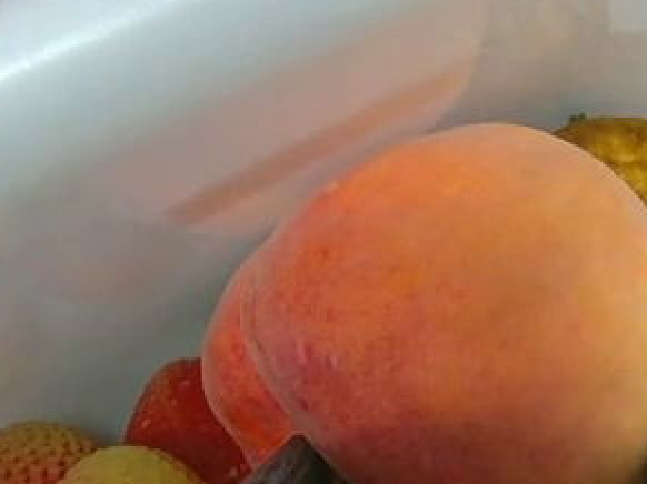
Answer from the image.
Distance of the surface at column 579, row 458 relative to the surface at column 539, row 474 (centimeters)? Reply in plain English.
0.6 cm or so.
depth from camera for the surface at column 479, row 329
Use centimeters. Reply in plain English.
Roughly 11.8 cm.
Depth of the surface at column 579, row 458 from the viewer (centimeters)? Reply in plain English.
Approximately 12.0 cm.
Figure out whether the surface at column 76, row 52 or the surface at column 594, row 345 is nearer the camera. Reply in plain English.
The nearer one is the surface at column 76, row 52.
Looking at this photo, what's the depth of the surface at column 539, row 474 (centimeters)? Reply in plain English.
The depth is 12.0 cm.
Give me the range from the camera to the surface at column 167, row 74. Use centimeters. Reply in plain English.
The depth is 9.1 cm.
